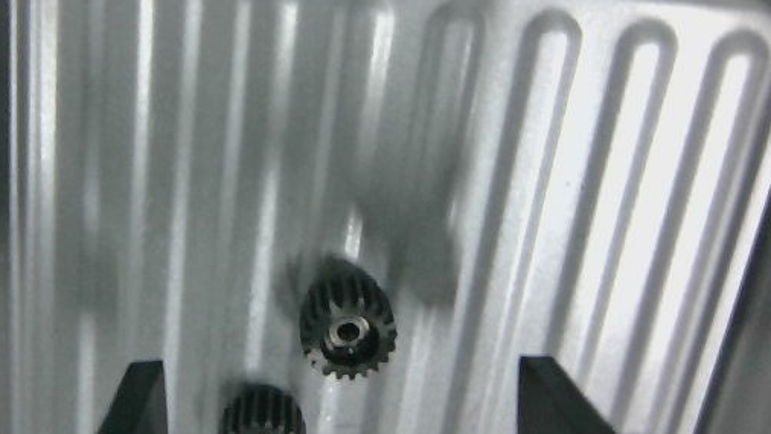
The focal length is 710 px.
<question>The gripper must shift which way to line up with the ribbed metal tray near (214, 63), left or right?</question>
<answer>left</answer>
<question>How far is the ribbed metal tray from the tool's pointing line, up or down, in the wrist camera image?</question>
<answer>up: 73mm</answer>
